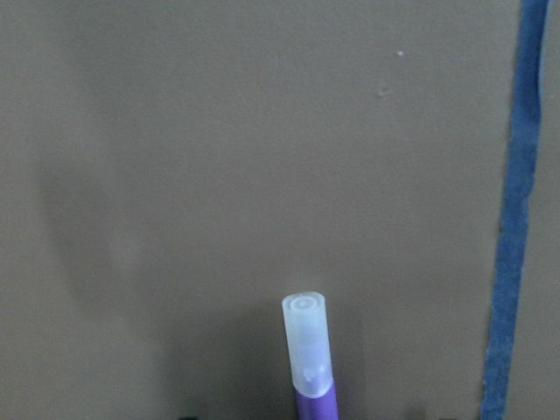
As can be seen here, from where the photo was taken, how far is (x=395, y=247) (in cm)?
14.5

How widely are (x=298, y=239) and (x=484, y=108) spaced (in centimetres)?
7.5

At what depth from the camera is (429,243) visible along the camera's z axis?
0.471 feet

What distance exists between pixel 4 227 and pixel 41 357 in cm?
5.8

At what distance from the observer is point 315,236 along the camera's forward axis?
0.479ft

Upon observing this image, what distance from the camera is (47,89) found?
138 millimetres

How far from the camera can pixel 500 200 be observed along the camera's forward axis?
5.42 inches

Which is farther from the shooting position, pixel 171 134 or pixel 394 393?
pixel 394 393

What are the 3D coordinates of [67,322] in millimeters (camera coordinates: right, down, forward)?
(-87, 46, 164)

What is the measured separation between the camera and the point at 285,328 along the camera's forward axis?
0.157 meters

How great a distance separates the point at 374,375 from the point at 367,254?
0.052m

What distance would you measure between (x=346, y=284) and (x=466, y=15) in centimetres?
9.7

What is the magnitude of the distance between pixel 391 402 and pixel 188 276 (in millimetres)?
96

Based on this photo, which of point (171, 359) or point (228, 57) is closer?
point (228, 57)

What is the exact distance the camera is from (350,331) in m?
0.156

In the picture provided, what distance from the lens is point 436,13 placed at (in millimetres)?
123

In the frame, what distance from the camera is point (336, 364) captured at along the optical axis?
0.526 feet

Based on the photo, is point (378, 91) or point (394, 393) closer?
point (378, 91)

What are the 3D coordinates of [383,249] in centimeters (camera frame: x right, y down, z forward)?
(3.7, 1.5, 14.5)

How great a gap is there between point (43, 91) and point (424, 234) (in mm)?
141

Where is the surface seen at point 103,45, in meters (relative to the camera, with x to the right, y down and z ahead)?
(-0.058, -0.054, 0.133)
